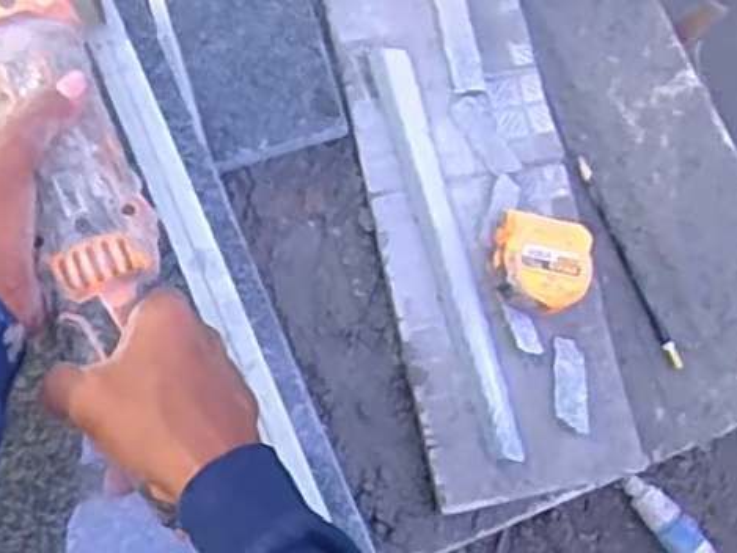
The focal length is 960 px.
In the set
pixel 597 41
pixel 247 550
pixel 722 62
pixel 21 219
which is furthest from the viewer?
pixel 722 62

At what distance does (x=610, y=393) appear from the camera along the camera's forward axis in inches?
23.49

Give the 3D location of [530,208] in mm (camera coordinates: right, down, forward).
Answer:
(102, -43, 612)

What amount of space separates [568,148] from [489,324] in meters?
0.14

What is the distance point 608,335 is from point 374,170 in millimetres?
182

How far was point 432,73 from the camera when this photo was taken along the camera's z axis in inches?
24.71

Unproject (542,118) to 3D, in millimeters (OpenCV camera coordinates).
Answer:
(113, -103, 630)

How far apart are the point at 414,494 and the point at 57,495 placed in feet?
0.70

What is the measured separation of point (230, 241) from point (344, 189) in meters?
0.09

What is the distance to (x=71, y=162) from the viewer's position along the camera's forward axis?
482 millimetres

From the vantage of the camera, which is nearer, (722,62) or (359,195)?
(359,195)

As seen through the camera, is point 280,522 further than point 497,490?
No

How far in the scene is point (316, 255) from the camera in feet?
2.03

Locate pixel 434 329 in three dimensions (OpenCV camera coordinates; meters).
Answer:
(0.041, 0.033, 0.598)

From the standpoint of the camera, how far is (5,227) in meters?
0.46

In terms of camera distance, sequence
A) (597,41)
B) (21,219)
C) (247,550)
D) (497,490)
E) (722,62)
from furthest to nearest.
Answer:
(722,62), (597,41), (497,490), (21,219), (247,550)

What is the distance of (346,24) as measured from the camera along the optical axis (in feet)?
2.07

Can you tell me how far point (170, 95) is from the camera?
583mm

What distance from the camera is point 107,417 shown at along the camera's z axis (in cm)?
43.2

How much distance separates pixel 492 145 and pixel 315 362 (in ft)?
0.59

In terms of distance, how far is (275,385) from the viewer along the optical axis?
552 millimetres

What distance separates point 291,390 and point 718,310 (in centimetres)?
28.4

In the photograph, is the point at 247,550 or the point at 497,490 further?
the point at 497,490
